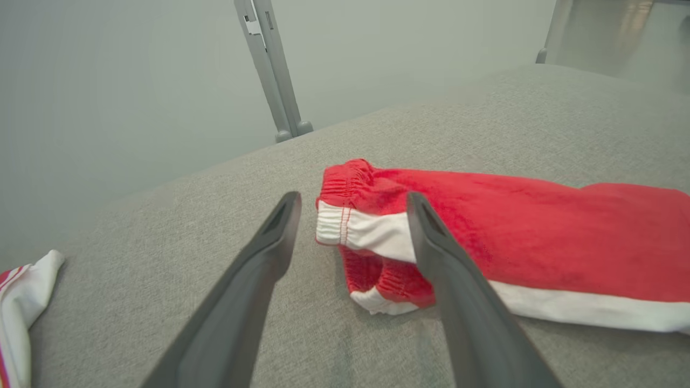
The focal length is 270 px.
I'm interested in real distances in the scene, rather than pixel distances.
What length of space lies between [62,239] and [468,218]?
1.381 feet

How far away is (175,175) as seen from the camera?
0.637 metres

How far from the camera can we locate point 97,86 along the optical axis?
1.588 ft

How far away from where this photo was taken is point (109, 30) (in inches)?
17.72

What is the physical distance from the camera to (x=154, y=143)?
58.0cm

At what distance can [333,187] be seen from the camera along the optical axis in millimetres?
147

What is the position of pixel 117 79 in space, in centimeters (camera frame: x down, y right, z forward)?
(-20.6, -44.3, 49.2)

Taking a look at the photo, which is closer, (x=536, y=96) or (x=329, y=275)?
(x=329, y=275)

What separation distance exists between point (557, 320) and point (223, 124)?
0.669 metres

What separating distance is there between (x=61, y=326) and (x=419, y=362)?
0.272 meters

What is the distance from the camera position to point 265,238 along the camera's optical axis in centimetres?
8.0

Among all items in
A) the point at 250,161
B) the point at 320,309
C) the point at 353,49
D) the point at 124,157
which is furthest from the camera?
the point at 353,49

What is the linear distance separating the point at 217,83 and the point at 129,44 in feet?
0.534

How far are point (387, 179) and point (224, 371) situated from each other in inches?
5.23

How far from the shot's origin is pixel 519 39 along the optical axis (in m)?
0.885

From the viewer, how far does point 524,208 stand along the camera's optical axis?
17.4 cm

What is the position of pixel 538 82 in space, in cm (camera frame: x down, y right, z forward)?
(-17.1, 32.0, 42.8)

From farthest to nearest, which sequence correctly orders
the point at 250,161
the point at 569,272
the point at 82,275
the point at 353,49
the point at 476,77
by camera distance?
the point at 476,77 > the point at 353,49 > the point at 250,161 > the point at 82,275 > the point at 569,272

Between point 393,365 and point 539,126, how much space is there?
31.9cm

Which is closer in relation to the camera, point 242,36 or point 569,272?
point 569,272

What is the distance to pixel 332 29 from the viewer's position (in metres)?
0.622

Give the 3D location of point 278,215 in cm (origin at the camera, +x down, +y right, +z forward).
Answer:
(1.0, -2.3, 9.1)

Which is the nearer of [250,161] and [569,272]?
[569,272]
